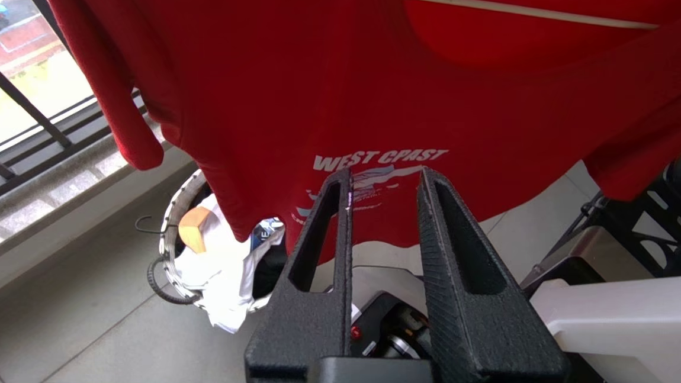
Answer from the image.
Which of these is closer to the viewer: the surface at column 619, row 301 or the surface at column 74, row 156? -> surface at column 619, row 301
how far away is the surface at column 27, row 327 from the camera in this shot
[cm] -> 109.2
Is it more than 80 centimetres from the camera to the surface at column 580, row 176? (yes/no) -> Yes.
